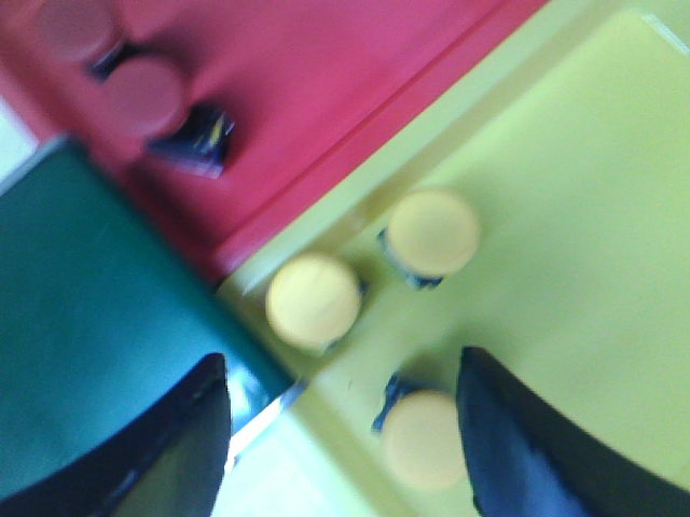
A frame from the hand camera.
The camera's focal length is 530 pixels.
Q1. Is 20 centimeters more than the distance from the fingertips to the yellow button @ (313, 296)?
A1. Yes

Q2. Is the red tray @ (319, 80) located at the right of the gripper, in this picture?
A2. No

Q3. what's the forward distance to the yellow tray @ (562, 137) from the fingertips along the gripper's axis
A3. 20.0 centimeters

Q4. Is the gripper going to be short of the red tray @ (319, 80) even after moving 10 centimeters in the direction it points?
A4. Yes

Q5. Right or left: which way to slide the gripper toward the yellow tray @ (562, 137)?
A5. Right

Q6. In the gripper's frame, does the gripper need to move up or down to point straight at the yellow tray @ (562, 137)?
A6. Up

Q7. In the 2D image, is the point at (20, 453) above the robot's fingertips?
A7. No

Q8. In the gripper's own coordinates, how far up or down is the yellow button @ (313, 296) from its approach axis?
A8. Down 2.4 centimeters

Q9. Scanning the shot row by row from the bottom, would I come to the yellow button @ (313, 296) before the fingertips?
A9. No

